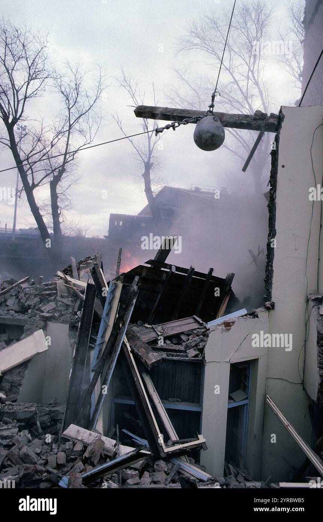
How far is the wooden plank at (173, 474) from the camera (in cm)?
508.2
